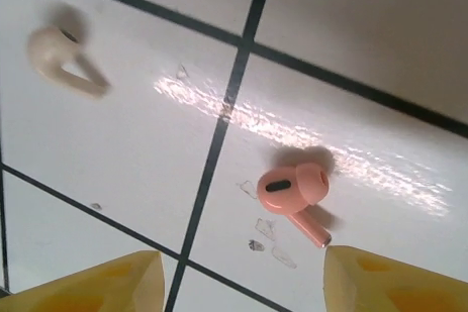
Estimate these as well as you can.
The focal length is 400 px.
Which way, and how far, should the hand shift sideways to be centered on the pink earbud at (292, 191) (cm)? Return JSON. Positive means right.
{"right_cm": 1.6}
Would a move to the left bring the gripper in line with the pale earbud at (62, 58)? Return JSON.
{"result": true}
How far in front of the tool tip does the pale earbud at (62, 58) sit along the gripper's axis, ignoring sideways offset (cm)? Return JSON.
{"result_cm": 6.5}
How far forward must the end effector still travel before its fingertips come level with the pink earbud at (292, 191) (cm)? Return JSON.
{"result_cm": 3.2}
